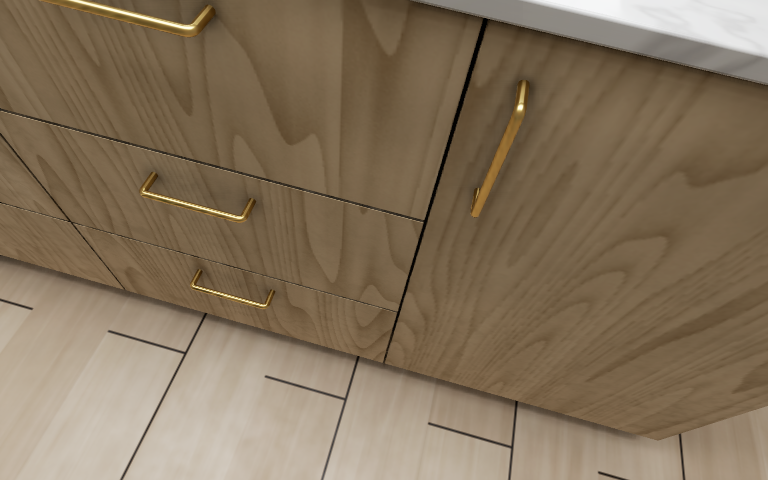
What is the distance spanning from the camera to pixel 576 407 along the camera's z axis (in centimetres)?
95.3

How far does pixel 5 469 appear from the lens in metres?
0.922

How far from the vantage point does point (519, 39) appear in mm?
360

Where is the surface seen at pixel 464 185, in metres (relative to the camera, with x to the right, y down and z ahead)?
(0.086, -0.058, 0.506)

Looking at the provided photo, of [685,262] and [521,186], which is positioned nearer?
[521,186]

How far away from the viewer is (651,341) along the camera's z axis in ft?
2.204

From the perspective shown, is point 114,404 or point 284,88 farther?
point 114,404

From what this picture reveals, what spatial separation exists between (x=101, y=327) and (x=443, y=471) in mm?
834

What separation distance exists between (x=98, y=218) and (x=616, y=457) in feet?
3.770

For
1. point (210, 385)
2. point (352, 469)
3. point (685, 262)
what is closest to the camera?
point (685, 262)

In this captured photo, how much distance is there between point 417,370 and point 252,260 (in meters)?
0.443

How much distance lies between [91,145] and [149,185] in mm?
91

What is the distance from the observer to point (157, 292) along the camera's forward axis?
1.018 m

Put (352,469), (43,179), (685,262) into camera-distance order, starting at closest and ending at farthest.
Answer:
(685,262) < (43,179) < (352,469)

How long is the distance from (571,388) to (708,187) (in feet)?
1.835

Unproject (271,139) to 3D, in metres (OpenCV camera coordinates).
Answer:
(-0.125, -0.111, 0.524)

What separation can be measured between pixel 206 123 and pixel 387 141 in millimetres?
210

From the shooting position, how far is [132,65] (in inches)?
19.08

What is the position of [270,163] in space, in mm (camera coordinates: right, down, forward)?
(-134, -91, 559)

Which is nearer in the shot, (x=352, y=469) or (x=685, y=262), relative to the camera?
(x=685, y=262)

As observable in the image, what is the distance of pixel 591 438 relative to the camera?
1062 millimetres

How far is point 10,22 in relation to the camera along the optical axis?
1.569 feet

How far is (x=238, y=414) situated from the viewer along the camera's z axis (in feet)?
3.338
